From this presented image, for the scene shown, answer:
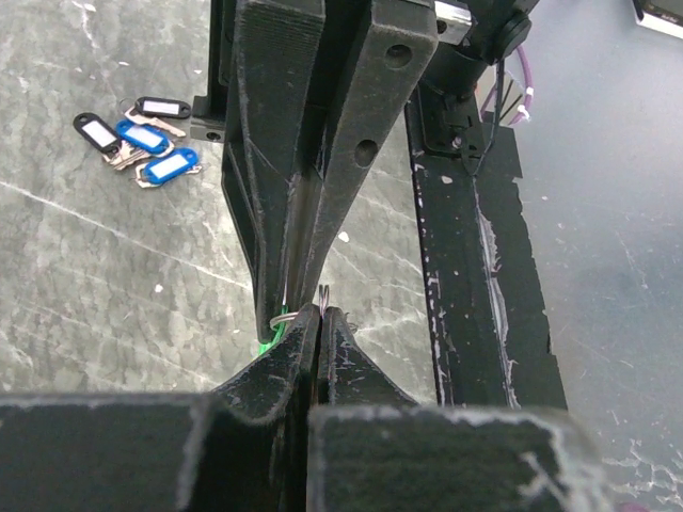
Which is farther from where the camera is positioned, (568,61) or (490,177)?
(568,61)

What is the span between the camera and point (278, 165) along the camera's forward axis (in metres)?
0.15

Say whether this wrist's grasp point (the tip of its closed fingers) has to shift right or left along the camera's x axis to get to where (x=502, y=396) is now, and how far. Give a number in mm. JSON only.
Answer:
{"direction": "right", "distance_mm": 141}

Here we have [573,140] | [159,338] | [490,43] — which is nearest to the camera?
[159,338]

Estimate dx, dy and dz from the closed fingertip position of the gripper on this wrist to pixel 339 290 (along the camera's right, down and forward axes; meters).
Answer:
(0.004, 0.011, 0.243)

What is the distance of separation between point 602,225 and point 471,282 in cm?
18.3

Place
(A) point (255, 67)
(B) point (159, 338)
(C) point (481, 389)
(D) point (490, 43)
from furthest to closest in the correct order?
1. (D) point (490, 43)
2. (C) point (481, 389)
3. (B) point (159, 338)
4. (A) point (255, 67)

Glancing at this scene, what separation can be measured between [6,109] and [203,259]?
211 mm

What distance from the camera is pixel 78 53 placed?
16.66 inches

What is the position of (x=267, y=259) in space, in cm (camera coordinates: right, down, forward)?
(-2.6, 0.1, 16.3)

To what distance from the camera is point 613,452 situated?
0.39 metres

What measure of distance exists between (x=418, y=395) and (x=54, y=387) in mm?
267

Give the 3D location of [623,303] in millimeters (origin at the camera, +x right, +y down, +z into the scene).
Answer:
(283, 48, 457)

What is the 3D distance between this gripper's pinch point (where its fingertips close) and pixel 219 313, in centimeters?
23.1

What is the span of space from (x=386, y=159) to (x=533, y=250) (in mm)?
170

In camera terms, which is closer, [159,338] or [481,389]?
[159,338]

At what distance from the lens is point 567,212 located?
0.49 meters

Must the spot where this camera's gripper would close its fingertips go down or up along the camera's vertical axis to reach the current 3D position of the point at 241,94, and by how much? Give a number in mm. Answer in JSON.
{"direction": "up", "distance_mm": 66}

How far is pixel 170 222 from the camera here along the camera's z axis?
380 mm

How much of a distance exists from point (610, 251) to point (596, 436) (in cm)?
19.4

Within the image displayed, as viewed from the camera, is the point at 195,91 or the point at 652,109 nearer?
the point at 195,91

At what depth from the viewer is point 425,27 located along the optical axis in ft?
0.42

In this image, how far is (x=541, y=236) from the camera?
46.4cm

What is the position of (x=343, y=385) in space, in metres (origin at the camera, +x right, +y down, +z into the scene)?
(0.000, 0.023, 0.083)

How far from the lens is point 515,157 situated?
49.8cm

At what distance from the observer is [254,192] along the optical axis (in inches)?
6.09

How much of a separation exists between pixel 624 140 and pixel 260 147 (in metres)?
0.56
